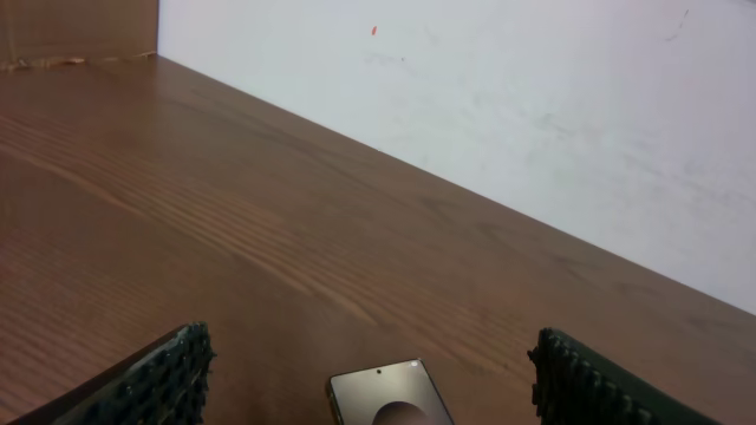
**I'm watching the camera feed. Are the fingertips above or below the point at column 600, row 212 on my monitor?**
In the photo, the fingertips are below the point at column 600, row 212.

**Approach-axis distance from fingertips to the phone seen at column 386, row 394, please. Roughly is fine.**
Around 4 inches forward.

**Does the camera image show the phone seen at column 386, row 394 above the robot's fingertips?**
No.

